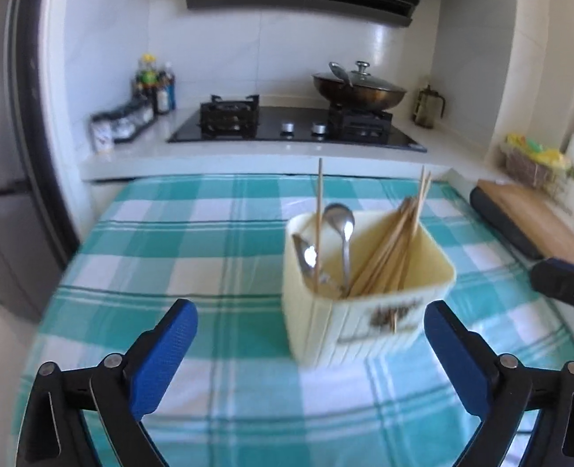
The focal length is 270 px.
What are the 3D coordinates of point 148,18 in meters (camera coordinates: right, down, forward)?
(-0.594, -0.864, 0.755)

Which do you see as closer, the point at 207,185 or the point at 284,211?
the point at 284,211

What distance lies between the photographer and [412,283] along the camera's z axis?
0.960ft

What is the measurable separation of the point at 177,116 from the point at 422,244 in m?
0.952

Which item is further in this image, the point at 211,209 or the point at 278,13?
the point at 278,13

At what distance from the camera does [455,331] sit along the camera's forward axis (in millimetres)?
79

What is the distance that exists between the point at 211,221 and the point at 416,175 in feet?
1.729

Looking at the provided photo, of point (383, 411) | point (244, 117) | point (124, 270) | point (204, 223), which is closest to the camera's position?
point (383, 411)

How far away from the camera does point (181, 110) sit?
0.983m

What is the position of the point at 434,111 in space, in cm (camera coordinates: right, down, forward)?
(61.9, -51.8, 96.1)

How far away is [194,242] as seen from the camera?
0.445 m

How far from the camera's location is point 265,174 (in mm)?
633

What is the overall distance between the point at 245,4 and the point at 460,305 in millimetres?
1106

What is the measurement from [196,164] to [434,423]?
2.143ft

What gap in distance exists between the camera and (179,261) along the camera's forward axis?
0.407m

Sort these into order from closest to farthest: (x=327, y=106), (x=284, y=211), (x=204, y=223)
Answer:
(x=204, y=223), (x=284, y=211), (x=327, y=106)

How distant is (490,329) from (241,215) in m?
0.472

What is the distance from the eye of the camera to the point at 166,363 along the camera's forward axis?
86 mm

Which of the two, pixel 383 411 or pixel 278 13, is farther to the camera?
pixel 278 13

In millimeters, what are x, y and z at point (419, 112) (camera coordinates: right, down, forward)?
(566, -525, 1002)

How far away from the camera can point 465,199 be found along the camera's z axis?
1.951 feet

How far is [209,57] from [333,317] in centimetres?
110.2

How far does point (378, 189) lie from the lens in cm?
61.8
